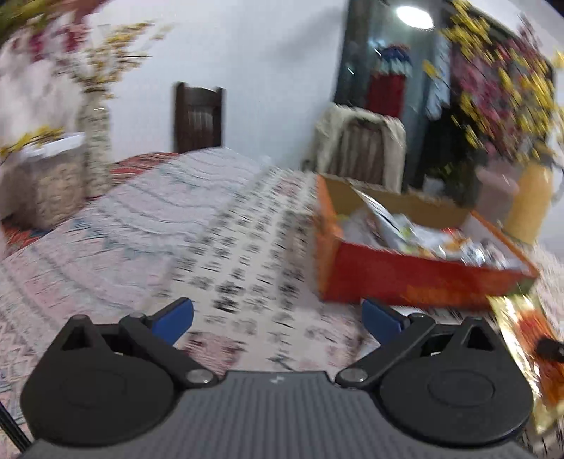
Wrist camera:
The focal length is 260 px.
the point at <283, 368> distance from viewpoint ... 18 centimetres
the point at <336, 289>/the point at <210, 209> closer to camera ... the point at <336, 289>
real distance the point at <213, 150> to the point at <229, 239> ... 43 centimetres
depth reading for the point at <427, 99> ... 182 centimetres
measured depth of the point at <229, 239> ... 34 centimetres
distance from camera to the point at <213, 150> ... 68 centimetres
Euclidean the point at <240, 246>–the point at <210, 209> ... 8 centimetres
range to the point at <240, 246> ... 33 centimetres
